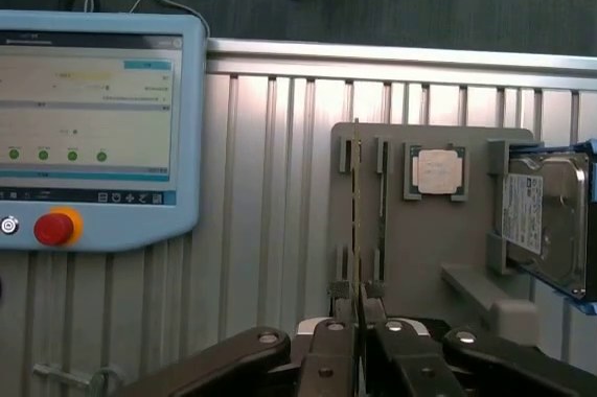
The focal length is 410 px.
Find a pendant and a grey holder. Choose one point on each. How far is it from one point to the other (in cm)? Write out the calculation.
Pendant: pixel (95, 136), depth ≈ 39.2 cm
Grey holder: pixel (439, 240), depth ≈ 41.8 cm
Gap in the image plane ≈ 35.2 cm
Depth gap = 41.8 − 39.2 = 2.6 cm
Distance = √(gap in the image plane² + depth gap²) = √(35.2² + 2.6²) = 35.3 cm
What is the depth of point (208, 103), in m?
0.425
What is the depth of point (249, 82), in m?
0.427
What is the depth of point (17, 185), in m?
0.389
